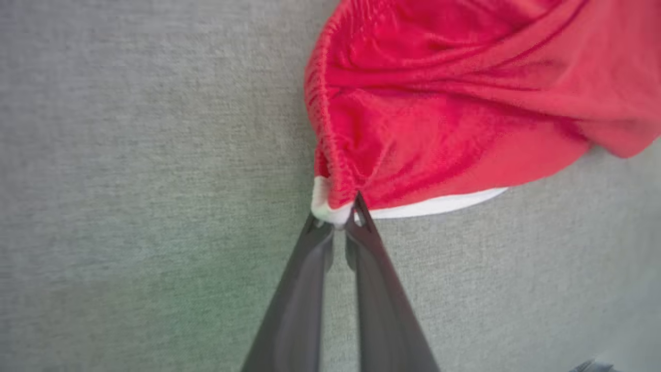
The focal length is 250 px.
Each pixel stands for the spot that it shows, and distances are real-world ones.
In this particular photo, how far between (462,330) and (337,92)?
142 mm

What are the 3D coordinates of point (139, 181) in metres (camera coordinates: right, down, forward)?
(-0.070, 0.002, 0.091)

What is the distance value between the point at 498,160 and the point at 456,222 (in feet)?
0.13

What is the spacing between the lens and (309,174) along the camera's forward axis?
0.354 feet

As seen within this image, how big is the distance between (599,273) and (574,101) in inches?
5.14

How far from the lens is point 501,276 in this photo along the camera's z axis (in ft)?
0.46

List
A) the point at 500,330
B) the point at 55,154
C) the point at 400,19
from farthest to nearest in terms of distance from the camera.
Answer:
the point at 500,330
the point at 400,19
the point at 55,154

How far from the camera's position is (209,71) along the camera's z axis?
9.7 centimetres

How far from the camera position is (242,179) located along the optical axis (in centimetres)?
10.1

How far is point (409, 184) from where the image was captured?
11.8 centimetres

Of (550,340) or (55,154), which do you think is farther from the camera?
(550,340)

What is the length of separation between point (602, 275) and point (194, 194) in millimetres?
266

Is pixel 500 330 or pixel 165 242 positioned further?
pixel 500 330

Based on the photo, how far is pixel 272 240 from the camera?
105mm

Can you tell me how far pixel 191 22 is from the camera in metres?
0.10

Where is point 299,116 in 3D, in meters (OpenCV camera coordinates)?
(-0.013, -0.025, 0.106)

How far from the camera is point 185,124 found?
0.10 m

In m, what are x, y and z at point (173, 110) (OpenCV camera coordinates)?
(-0.059, -0.024, 0.093)

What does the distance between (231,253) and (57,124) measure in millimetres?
76

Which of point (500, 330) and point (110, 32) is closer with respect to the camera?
point (110, 32)

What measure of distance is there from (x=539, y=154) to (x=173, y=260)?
7.41 inches

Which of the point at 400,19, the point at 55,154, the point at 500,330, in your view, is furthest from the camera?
the point at 500,330

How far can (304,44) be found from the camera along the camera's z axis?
0.349ft
